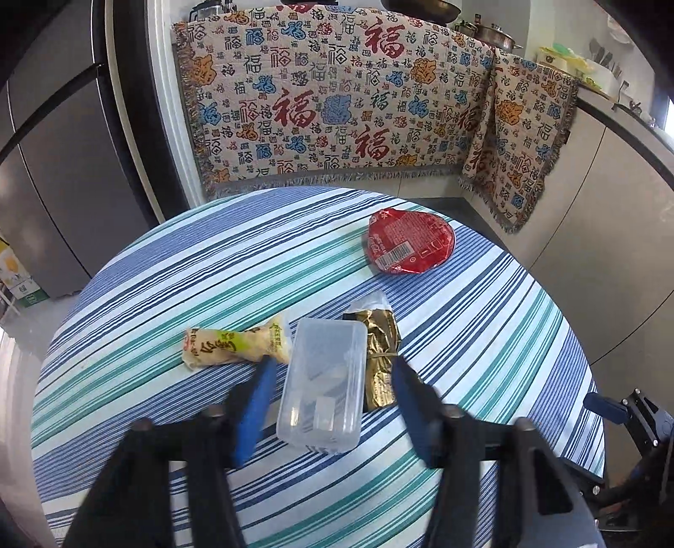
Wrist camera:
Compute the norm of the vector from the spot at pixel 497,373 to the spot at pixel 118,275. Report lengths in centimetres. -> Best guess: 41.9 centimetres.
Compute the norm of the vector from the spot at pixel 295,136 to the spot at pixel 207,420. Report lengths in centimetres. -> Best guess: 77.9 centimetres.
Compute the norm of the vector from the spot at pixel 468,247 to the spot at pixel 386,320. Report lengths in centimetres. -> Best guess: 18.0 centimetres.
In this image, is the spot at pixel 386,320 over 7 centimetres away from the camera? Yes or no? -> Yes
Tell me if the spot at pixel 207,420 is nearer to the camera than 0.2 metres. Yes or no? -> Yes
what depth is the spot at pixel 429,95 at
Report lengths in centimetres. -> Roughly 60.9 centimetres.
